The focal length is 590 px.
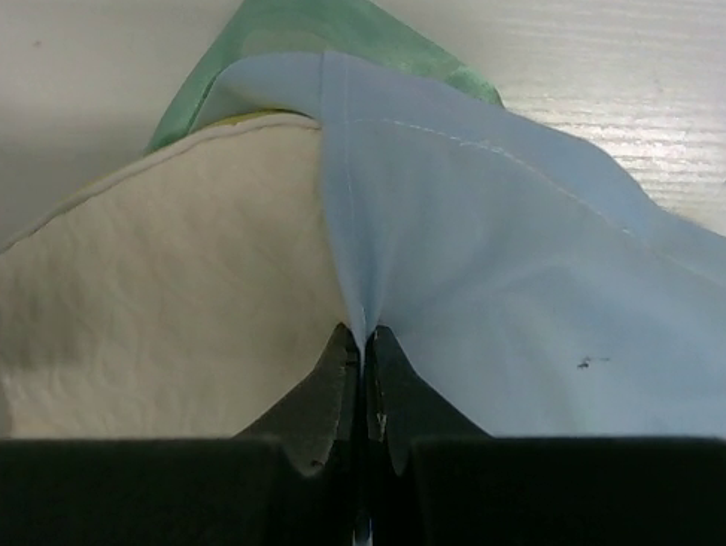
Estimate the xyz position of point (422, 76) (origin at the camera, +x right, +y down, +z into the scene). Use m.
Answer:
(0.020, -0.067, 0.198)

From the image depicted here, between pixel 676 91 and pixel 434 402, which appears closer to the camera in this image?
pixel 434 402

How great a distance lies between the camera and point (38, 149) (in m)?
0.262

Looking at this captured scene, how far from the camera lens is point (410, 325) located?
0.556 ft

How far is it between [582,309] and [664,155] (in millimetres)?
85

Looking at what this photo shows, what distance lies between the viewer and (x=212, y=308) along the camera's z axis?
0.620 ft

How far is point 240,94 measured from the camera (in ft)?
0.616

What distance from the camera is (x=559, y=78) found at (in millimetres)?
228

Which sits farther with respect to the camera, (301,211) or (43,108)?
(43,108)

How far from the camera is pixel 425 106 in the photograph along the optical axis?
0.187 meters

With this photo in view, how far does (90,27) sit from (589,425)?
25.1 centimetres

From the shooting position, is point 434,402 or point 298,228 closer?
point 434,402

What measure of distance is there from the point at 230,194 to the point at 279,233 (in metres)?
0.020

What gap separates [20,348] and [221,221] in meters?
0.092

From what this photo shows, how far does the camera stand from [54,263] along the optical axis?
200 mm

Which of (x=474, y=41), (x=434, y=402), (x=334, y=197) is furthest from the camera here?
(x=474, y=41)

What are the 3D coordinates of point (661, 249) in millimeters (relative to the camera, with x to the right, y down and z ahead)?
(112, -9, 218)

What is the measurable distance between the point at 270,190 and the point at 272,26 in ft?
0.260

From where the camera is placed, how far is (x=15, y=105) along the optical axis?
25.7 cm

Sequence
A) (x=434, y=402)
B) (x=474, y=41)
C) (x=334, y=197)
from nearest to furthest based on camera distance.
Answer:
(x=434, y=402), (x=334, y=197), (x=474, y=41)

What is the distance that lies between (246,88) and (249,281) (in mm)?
62

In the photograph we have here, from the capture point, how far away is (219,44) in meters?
0.222

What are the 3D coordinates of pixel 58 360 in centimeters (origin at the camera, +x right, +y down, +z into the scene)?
(-10.6, 3.0, 20.6)
